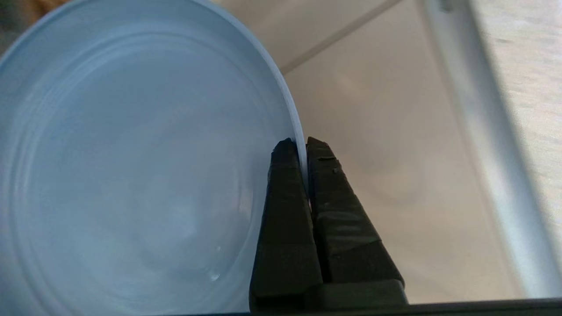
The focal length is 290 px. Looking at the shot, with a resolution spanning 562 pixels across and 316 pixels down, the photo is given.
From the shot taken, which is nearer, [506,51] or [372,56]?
[506,51]

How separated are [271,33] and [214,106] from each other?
19.6 cm

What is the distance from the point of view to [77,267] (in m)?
0.20

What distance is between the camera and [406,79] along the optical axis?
0.26 metres

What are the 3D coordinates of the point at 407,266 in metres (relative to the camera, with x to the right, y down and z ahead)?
(0.139, 0.117, 0.308)

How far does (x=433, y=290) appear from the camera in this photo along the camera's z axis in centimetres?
29.5

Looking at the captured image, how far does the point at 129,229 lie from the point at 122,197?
0.079 ft

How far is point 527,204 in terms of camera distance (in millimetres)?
205

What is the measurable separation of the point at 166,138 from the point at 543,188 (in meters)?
0.27

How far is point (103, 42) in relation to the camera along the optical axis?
196mm

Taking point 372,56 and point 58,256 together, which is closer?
point 58,256

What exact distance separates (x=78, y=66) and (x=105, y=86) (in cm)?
2.1

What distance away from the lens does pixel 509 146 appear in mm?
203

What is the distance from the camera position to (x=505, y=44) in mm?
189

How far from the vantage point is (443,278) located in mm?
285

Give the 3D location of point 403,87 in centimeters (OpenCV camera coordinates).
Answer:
(11.4, -6.6, 26.2)

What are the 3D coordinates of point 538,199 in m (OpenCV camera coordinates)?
(0.183, 0.029, 0.200)

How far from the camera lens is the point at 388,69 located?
26.7cm

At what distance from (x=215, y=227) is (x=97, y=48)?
0.490 feet

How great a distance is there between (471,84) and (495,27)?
0.04 m
